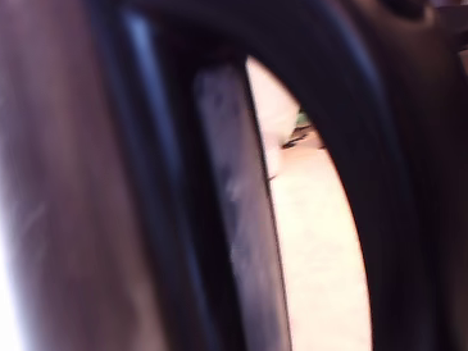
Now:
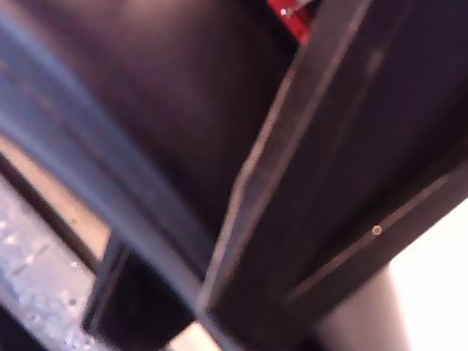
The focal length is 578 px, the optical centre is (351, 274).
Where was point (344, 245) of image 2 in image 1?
moved
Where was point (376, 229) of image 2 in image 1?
moved
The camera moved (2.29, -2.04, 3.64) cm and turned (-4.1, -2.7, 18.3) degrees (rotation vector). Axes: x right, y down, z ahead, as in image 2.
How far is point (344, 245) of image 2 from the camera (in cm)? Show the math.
In image 1: it moved, so can't triangulate
Depth ≈ 6.8 cm
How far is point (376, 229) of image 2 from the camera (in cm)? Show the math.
In image 1: it moved, so can't triangulate
Depth ≈ 6.7 cm
